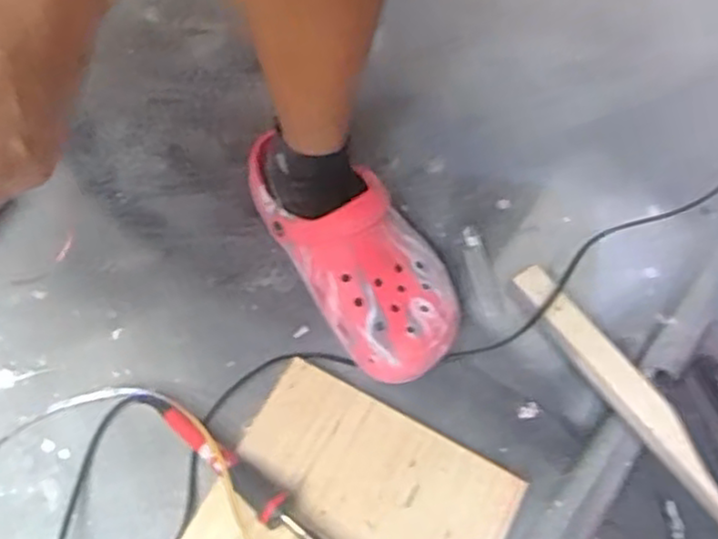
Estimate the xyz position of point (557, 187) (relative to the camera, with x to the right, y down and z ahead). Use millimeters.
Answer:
(189, -79, 752)

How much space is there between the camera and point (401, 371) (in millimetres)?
587

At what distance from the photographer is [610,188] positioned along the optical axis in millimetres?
764

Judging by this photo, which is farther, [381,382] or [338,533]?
[381,382]

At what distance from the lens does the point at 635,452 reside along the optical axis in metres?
0.620

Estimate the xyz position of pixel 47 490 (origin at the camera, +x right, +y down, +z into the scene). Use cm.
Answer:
(-24.8, 17.6, 54.0)

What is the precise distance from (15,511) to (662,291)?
1.959ft

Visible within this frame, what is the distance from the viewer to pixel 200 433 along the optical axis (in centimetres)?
54.2

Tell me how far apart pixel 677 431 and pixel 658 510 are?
0.062 m

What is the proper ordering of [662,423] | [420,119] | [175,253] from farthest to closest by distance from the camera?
[420,119] → [175,253] → [662,423]

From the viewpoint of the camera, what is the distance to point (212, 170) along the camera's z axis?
71.7 cm

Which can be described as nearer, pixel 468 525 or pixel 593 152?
pixel 468 525

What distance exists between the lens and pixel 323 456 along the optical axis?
1.873 feet

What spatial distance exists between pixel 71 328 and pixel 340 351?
23.7cm

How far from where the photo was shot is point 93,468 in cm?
55.5

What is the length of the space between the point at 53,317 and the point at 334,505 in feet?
0.967

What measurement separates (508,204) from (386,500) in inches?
12.41

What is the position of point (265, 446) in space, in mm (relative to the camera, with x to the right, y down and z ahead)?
(-76, 141, 565)

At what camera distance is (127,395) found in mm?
575

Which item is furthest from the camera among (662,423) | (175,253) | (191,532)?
(175,253)

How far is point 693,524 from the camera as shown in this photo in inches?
22.69

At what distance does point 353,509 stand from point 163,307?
24.1cm
